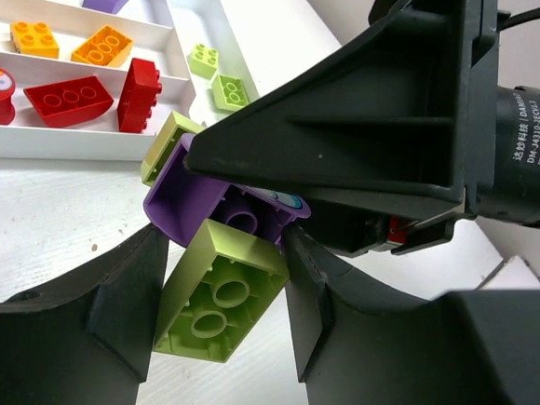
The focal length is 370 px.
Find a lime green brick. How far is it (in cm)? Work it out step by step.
Pixel: (230, 273)
Endpoints: (181, 356), (254, 236)
Apparent span = sqrt((254 - 181)^2 + (356 - 236)^2) = 140 px
Real span: about 5.1 cm
Distance = focal length * real span / apparent span = 370 * 5.1 / 140 = 13.5 cm
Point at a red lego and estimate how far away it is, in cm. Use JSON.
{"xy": [141, 88], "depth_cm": 29.4}
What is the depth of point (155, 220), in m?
0.139
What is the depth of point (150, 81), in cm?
29.7
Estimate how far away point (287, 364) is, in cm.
29.9
